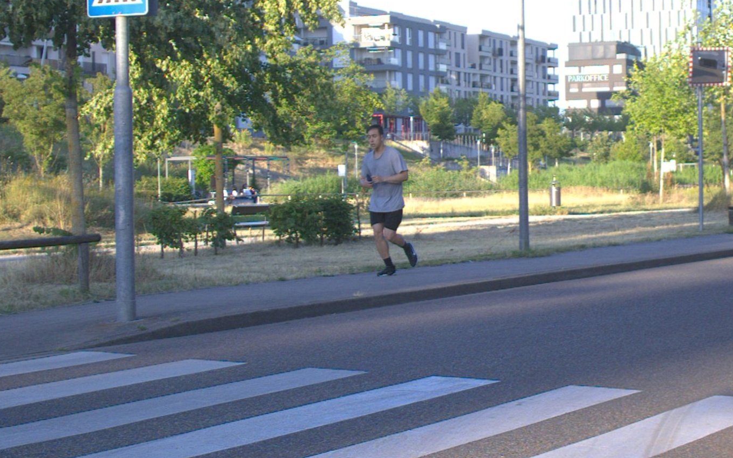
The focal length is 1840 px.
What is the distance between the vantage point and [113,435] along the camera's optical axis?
405 inches

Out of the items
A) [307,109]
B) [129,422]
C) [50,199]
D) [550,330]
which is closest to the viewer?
[129,422]

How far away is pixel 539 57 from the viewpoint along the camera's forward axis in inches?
996

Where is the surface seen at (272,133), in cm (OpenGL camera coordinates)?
(-165, 167, -3242)

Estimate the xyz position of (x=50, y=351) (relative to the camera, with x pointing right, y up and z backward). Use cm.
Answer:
(-243, -94, -1425)

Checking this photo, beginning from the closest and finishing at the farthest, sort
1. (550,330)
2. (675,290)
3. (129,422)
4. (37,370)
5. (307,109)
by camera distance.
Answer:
(129,422) → (37,370) → (550,330) → (675,290) → (307,109)

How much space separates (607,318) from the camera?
682 inches

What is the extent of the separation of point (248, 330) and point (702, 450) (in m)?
6.74

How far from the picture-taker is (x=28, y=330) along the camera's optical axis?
15450 millimetres

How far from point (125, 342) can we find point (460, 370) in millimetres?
2949

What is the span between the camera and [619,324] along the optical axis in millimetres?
16739

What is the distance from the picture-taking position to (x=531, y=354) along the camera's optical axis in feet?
46.7

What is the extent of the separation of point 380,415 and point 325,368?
2.35m

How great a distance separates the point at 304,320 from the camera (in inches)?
658

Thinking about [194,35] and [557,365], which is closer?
[557,365]

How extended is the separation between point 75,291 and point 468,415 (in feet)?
28.3

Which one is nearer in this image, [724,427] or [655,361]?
[724,427]

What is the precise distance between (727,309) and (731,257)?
28.4 feet

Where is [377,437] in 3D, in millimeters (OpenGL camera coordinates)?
(58, -1139, -10163)

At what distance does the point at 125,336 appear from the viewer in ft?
48.8

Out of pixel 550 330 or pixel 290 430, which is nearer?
pixel 290 430

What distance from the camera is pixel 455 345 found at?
14886mm

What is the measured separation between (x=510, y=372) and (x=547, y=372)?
261 millimetres
